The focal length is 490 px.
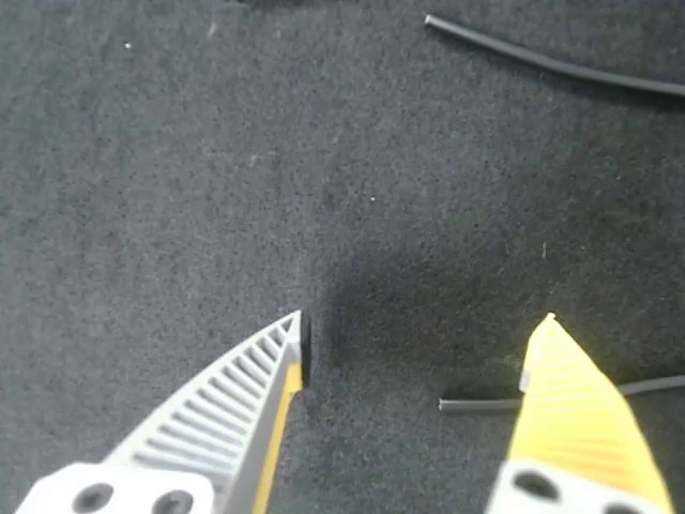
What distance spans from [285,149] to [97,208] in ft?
0.18

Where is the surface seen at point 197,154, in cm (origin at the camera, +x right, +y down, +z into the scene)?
(-3.6, -2.6, 13.0)

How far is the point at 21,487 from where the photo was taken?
0.15 metres

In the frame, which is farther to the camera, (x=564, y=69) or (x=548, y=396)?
(x=564, y=69)

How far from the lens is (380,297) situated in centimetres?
13.2

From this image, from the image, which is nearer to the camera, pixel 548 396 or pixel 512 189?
pixel 548 396

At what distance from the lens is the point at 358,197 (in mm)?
129

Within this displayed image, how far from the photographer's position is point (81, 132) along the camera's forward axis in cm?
13.2

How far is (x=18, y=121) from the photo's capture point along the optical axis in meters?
0.13

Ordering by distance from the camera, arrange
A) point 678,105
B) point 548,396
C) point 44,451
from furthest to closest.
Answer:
1. point 44,451
2. point 678,105
3. point 548,396

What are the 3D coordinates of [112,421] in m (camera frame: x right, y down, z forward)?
(-0.064, 0.050, 0.143)

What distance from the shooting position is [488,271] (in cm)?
12.9

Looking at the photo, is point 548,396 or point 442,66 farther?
point 442,66

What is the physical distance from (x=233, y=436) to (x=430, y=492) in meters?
0.08

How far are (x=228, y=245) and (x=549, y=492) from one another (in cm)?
9.4

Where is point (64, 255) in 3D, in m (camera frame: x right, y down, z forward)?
(-0.075, 0.001, 0.137)

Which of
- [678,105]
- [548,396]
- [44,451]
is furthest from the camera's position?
[44,451]

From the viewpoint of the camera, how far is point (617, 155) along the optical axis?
0.12 m

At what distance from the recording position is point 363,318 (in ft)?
0.44

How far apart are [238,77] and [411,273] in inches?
2.70

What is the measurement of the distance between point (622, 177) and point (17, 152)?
160 millimetres

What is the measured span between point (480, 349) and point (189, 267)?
8.3 centimetres

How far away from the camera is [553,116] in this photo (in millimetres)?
123
